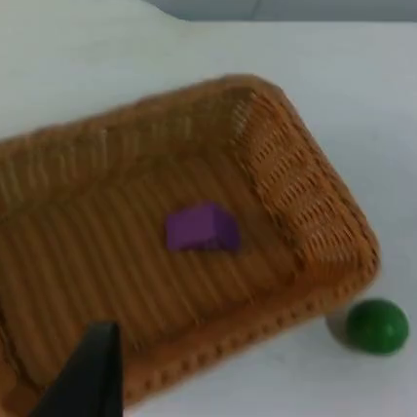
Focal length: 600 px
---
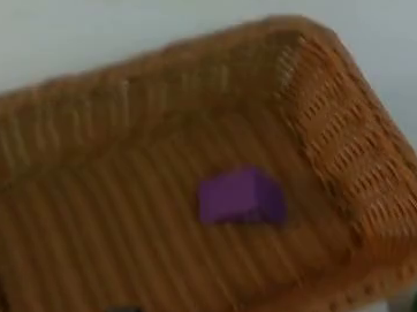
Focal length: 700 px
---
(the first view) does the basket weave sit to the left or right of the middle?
left

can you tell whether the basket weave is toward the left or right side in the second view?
left

